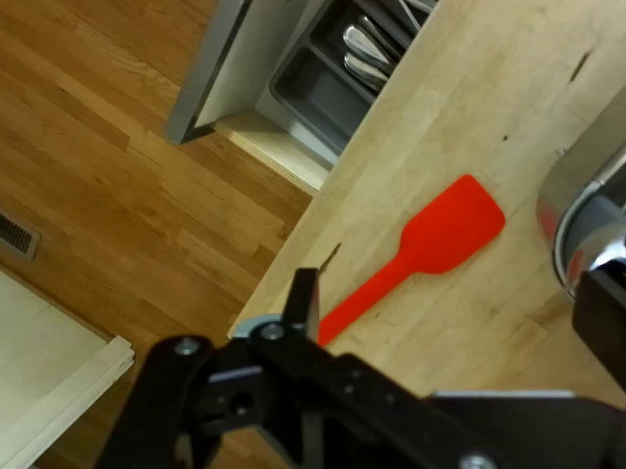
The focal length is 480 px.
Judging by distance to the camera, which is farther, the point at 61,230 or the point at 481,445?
the point at 61,230

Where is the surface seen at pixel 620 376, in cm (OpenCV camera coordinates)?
(8.5, 3.9, 12.5)

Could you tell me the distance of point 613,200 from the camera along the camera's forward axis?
296 mm

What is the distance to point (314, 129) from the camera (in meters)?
0.538

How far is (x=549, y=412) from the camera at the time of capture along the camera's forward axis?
8.8cm

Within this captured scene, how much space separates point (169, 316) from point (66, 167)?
587 mm

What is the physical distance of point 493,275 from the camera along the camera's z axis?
15.16 inches

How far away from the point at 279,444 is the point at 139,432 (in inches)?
1.42

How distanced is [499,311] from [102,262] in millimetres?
1581

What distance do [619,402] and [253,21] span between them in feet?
1.524

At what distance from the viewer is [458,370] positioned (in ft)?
1.408

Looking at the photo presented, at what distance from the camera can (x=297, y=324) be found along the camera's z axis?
0.126 meters

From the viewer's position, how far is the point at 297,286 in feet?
0.470

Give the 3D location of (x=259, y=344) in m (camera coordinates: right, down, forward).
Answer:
(-0.012, 0.026, 0.112)

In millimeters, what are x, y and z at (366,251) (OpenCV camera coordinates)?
(47, 14, 410)

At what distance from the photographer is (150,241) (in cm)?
162.1

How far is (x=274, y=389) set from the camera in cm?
11.6

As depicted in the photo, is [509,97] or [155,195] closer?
[509,97]

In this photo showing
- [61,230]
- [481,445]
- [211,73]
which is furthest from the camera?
[61,230]

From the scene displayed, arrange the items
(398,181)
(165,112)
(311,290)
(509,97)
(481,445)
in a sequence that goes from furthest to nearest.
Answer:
(165,112) → (398,181) → (509,97) → (311,290) → (481,445)

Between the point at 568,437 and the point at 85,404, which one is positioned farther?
the point at 85,404

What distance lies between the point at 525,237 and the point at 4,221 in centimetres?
186.8

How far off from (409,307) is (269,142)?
0.240 m
